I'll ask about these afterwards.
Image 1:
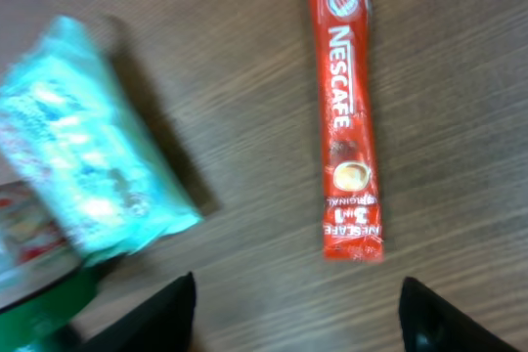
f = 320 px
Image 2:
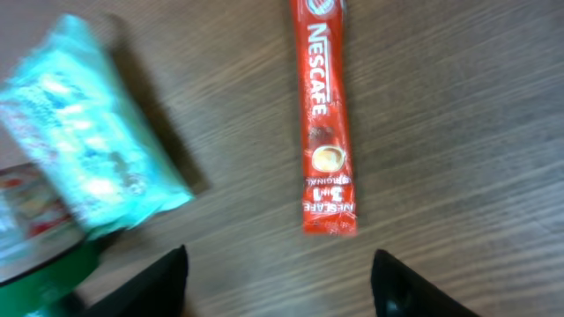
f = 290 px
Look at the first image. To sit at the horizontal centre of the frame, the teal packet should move right.
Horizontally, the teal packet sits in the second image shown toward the left.
